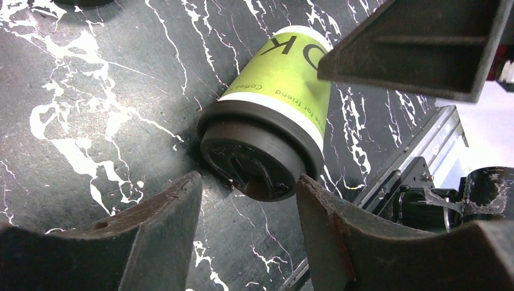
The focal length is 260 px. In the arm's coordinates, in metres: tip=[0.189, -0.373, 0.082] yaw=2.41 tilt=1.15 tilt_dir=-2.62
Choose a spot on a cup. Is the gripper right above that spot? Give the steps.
Cup: pixel (273, 103)
Where the gripper would land: (199, 183)
Offset right in the picture ≈ 0.009 m
Offset up in the picture ≈ 0.043 m
Picture right, in the arm's axes = (cos(yaw), sin(yaw)) = (cos(2.41), sin(2.41)) = (-0.744, 0.668)
Picture up, in the arm's axes = (-sin(yaw), cos(yaw)) = (-0.668, -0.744)
Move = offset right × picture right + offset up × picture up = 0.009 × (-0.744, 0.668) + 0.043 × (-0.668, -0.744) = (-0.035, -0.026) m
Goal = tip + move = (0.189, -0.373) + (-0.035, -0.026) = (0.154, -0.399) m
Distance to move = √((-0.035)² + (-0.026)²) = 0.044 m
Lined up (within 0.02 m)? 0.044 ≥ 0.02, so no
